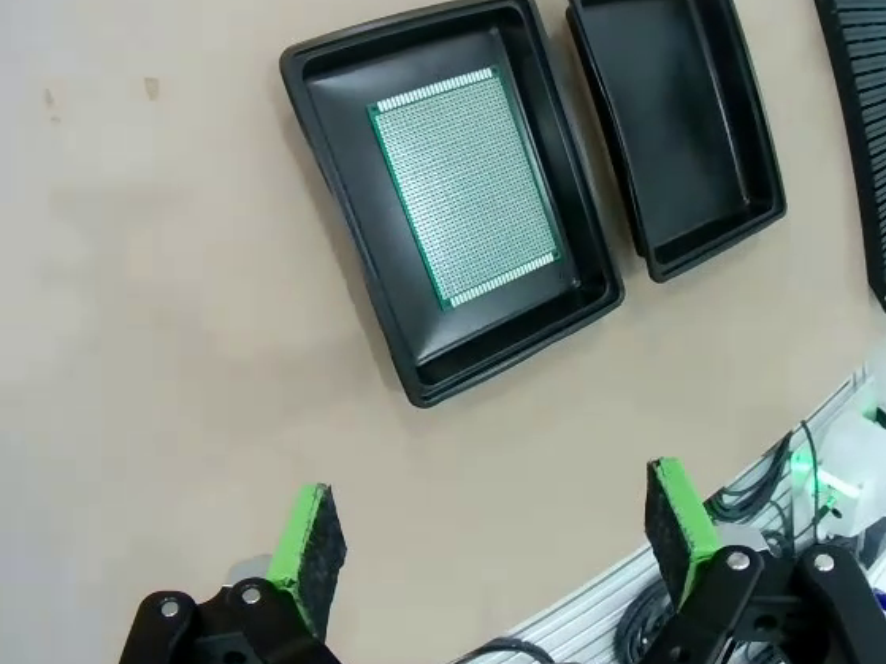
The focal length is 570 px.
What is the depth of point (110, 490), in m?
0.244
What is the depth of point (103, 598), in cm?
24.4
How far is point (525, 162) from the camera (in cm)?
31.9
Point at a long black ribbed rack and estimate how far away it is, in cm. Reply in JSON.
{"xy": [880, 100], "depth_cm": 45.1}
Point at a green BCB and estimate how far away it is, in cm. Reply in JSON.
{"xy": [463, 186], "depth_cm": 30.7}
